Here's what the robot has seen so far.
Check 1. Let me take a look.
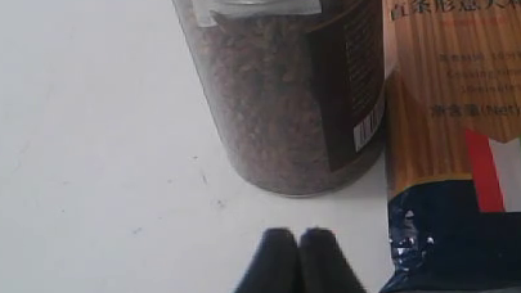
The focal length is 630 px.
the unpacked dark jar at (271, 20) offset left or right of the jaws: 0.007 metres to the left
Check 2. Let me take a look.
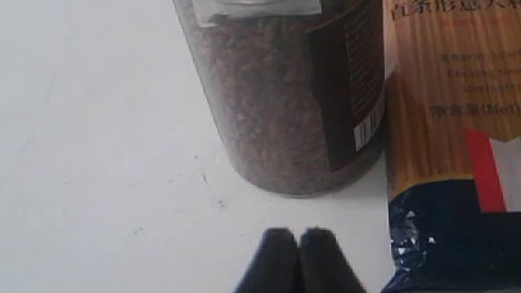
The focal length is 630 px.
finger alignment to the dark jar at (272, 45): 0.007 metres to the left / 0.020 metres up
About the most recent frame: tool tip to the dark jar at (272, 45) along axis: 0.092 metres
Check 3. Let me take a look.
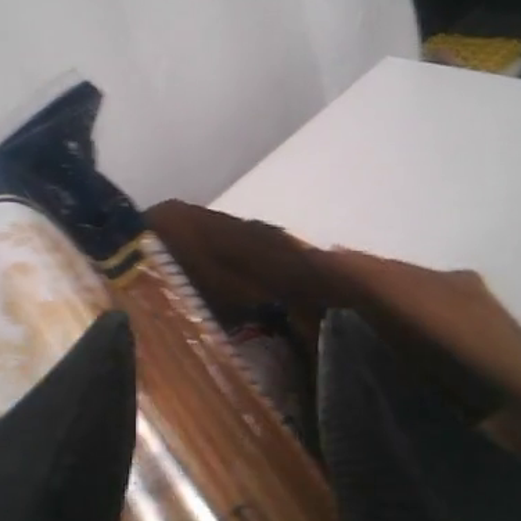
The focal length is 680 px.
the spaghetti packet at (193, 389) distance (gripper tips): 0.062 metres
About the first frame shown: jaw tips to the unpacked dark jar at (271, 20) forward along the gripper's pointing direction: 0.087 metres
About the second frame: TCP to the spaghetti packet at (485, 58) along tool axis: 0.154 metres
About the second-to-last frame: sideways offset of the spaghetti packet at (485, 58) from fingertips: 0.080 metres to the right
